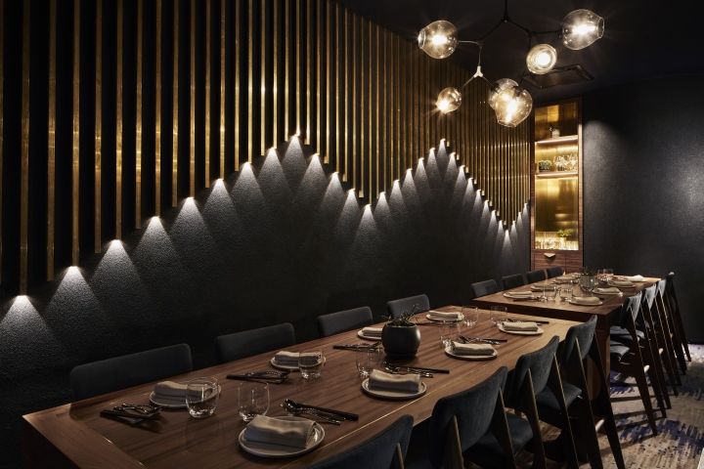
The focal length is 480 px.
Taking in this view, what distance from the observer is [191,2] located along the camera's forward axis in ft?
10.7

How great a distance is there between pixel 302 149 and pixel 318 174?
0.88 feet

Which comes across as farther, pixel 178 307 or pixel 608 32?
pixel 608 32

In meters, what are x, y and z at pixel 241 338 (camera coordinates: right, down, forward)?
(-0.59, 0.55, 2.55)

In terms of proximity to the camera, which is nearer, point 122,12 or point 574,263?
point 122,12

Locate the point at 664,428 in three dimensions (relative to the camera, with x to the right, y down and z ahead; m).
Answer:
(2.33, 1.45, 3.59)

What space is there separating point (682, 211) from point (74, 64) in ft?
23.3

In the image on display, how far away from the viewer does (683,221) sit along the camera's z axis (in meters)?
6.44

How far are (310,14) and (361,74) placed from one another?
2.51 feet

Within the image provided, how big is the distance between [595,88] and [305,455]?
290 inches

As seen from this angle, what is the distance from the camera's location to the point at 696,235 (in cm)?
637

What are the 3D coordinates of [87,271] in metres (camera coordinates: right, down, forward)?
(-1.54, 0.21, 2.80)

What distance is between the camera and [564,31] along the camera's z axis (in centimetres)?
294

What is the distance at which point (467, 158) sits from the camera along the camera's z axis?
6.31 metres

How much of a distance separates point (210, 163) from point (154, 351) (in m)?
1.58

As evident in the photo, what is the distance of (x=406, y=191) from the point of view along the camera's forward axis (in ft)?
17.3

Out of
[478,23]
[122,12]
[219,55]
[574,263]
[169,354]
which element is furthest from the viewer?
[574,263]

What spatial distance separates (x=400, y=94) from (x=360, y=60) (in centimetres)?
68

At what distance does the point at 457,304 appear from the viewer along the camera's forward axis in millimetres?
6078

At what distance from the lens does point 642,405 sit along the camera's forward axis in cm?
404

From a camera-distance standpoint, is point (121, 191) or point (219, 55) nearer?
point (121, 191)

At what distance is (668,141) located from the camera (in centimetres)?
654

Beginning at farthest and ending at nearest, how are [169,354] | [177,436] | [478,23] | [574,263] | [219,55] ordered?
1. [574,263]
2. [478,23]
3. [219,55]
4. [169,354]
5. [177,436]
